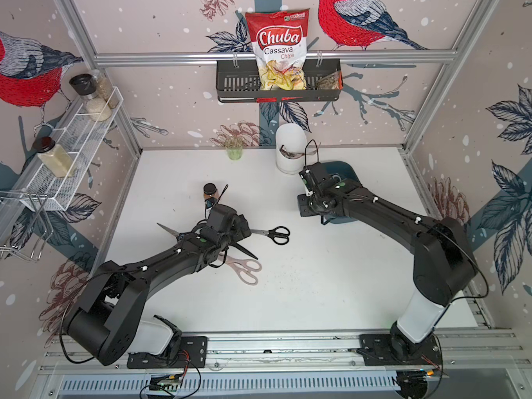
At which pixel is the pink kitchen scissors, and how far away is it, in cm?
(244, 269), 89.4 cm
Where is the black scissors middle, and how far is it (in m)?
(280, 234), 0.965 m
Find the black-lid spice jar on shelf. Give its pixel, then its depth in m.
(97, 109), 0.840 m
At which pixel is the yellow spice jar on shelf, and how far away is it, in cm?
(56, 158), 67.5 cm
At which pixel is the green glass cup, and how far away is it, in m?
(234, 154), 1.147 m
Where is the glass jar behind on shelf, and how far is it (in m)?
(111, 98), 0.880 m
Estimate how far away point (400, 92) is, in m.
1.111
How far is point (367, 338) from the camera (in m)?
0.770
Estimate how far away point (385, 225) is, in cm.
55.0
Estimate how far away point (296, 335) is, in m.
0.777
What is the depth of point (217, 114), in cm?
116.1
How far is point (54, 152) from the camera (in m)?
0.669
